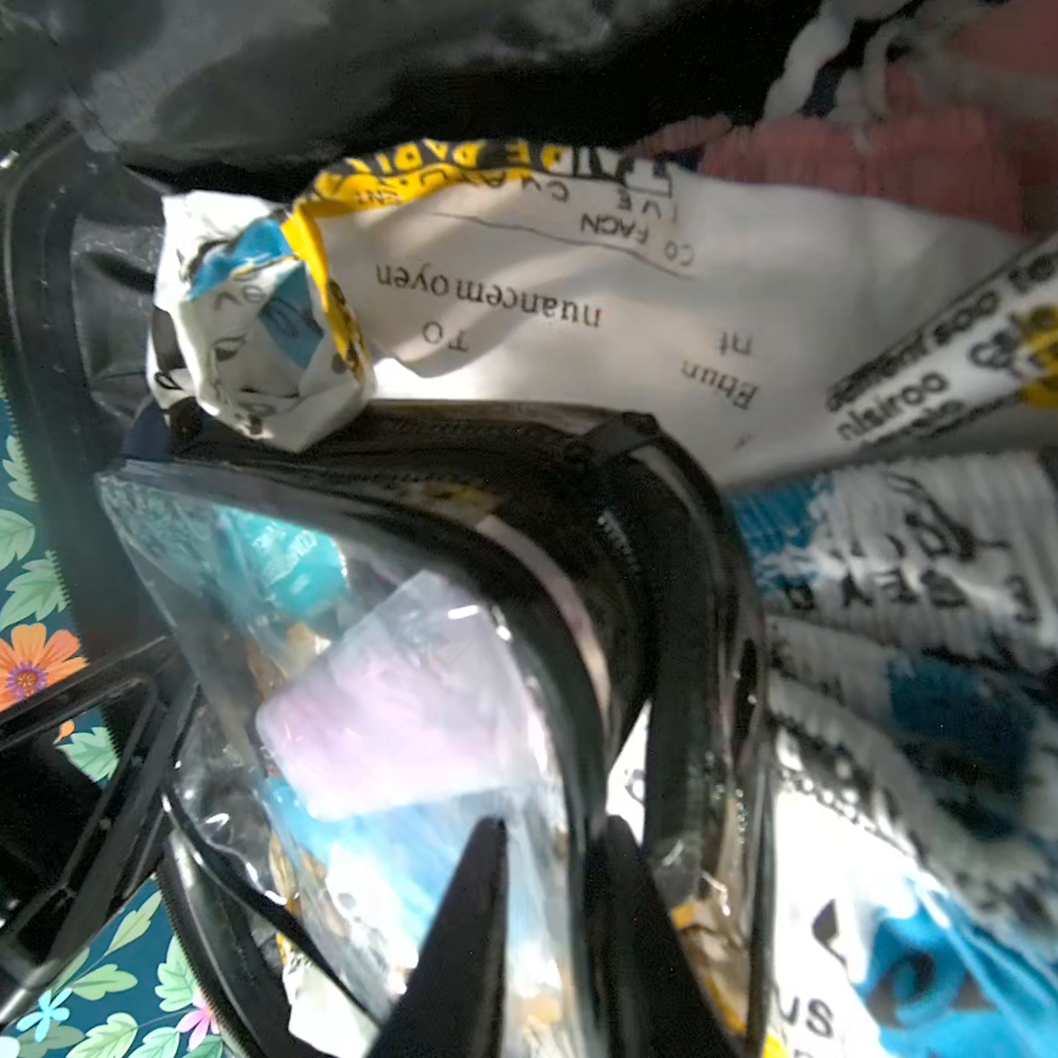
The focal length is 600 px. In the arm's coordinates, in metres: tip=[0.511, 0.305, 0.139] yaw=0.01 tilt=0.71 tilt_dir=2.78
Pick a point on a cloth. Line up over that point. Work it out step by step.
Cloth: at (932, 162)
Where the gripper would land: (536, 847)
Gap right in the picture ≈ 0.035 m
Gap up in the picture ≈ 0.098 m
Picture right, in the arm's axes = (cos(yaw), sin(yaw)) = (cos(0.01), sin(0.01)) = (1.000, 0.010)
Picture up, in the arm's axes = (-sin(yaw), cos(yaw)) = (-0.010, 1.000)
Move = gap right × picture right + gap up × picture up = 0.035 × (1.000, 0.010) + 0.098 × (-0.010, 1.000) = (0.034, 0.098) m
Target = tip + move = (0.511, 0.305) + (0.034, 0.098) = (0.545, 0.403) m
Length of the move = √(0.034² + 0.098²) = 0.104 m
Lined up already (within 0.02 m)? 0.104 ≥ 0.02, so no
